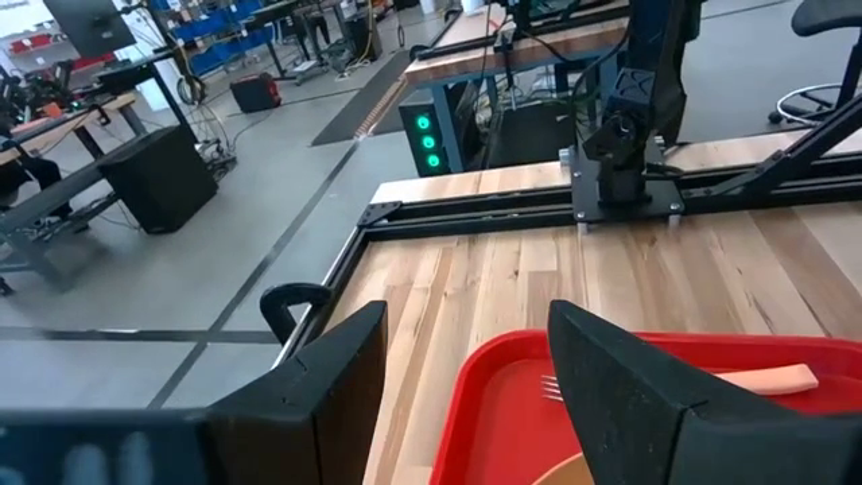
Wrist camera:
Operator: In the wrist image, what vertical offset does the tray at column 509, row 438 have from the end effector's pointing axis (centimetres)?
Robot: Approximately 22.2 centimeters down.
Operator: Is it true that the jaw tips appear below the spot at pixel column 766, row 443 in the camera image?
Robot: No.
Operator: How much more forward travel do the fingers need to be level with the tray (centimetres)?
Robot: 19.3 centimeters or so.
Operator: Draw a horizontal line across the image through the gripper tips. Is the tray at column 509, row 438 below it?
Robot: Yes.
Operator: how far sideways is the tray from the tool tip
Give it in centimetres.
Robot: It's 5.3 centimeters right.
